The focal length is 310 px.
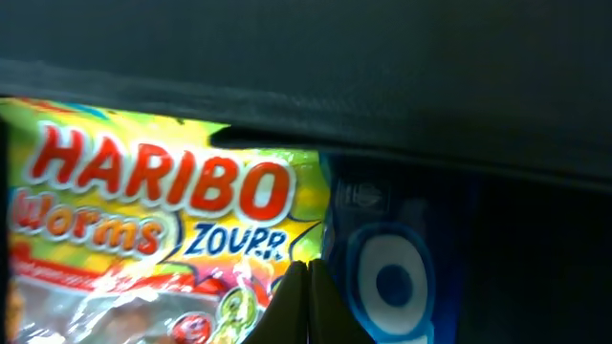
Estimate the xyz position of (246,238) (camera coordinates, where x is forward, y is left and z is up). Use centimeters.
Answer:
(12.1, 2.2, -2.6)

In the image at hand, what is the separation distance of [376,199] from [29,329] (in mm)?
150

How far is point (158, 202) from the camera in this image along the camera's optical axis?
0.12 meters

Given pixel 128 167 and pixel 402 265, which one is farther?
pixel 128 167

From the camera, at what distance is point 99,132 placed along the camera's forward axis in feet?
0.40

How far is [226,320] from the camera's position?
4.91 inches

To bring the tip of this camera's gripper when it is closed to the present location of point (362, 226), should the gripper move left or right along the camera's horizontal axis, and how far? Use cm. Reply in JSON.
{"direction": "right", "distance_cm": 1.8}

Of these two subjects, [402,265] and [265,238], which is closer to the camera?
[402,265]

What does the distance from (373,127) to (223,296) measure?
9.0cm

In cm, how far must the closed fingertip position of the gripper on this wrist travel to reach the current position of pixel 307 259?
2.5

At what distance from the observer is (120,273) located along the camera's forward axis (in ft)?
0.41

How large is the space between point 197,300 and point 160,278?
17 mm

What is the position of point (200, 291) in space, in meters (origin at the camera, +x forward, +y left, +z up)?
(0.124, 0.041, -0.049)

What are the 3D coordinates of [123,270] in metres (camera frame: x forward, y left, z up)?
(0.124, 0.072, -0.040)

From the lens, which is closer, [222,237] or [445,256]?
[445,256]

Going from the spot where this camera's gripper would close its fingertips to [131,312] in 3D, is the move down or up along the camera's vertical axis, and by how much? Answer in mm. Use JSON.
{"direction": "down", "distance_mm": 23}

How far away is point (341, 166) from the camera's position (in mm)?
101

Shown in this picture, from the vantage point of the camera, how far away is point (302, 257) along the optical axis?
12.0cm

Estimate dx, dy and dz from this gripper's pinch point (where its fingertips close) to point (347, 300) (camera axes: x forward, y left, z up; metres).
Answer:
(-0.001, -0.014, -0.004)

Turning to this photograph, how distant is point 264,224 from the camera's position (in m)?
0.12

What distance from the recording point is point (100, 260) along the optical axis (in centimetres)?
12.4

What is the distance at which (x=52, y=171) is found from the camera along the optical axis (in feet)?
0.40

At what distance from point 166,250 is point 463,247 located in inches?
4.22

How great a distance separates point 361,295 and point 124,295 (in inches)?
3.79
